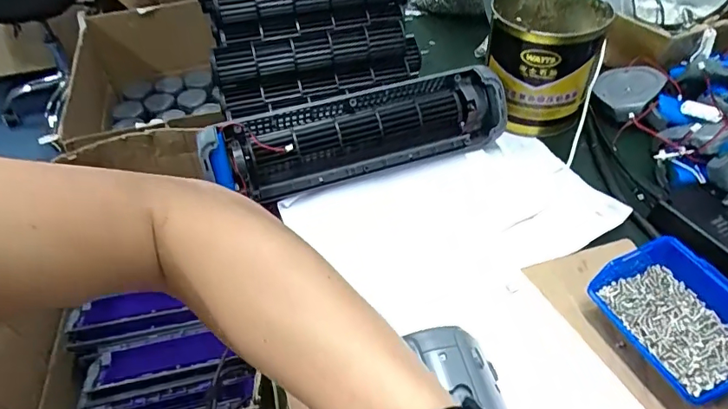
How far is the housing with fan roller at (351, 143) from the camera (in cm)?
51.2
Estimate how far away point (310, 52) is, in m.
0.546
